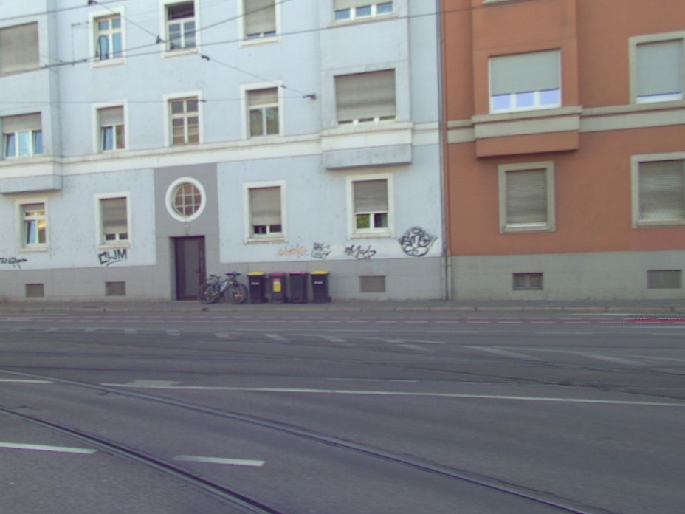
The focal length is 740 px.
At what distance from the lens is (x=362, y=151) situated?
962 inches

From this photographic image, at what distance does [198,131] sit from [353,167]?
22.0 feet

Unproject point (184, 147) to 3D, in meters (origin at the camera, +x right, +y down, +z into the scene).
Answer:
(-5.74, -3.89, 26.36)

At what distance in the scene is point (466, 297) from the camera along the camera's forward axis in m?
24.4

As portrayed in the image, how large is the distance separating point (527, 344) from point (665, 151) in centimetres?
1320

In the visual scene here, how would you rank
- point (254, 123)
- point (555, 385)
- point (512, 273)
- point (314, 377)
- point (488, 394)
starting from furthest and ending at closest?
point (254, 123) → point (512, 273) → point (314, 377) → point (555, 385) → point (488, 394)

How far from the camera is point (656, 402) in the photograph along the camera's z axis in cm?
756

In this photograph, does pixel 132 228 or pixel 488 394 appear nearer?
pixel 488 394

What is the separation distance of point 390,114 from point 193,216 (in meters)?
7.70

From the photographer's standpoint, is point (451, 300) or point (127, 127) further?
point (127, 127)

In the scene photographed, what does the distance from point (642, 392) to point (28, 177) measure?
24203mm

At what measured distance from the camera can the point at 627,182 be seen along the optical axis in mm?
23624

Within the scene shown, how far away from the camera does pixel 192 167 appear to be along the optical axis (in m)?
26.1

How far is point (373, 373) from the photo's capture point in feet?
31.5

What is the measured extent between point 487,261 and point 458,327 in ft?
25.3

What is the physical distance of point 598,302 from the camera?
23752 mm

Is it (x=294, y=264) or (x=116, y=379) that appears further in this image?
(x=294, y=264)

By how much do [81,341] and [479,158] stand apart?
1427 cm

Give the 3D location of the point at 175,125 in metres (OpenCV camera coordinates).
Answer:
(-6.12, -4.71, 26.45)

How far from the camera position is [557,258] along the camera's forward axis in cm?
2400

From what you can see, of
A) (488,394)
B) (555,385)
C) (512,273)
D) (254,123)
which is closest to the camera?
(488,394)

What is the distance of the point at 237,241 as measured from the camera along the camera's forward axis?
25.9 m

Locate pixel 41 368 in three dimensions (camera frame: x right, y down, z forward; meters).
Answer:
(-4.40, 1.59, 10.23)
